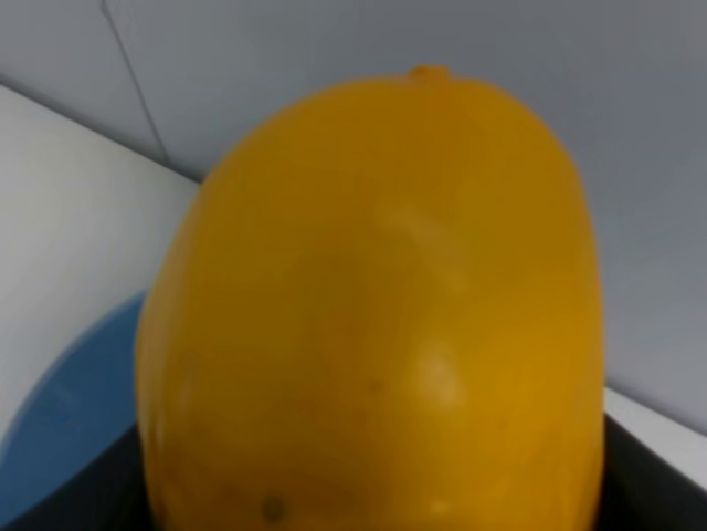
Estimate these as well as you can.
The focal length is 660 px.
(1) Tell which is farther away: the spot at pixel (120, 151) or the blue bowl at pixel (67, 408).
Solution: The spot at pixel (120, 151) is deeper.
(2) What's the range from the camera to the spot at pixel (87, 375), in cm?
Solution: About 27.9 centimetres.
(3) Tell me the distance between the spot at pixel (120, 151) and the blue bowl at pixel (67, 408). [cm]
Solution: They're about 20.3 centimetres apart.
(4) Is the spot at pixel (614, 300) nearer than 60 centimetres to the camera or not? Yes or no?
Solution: yes
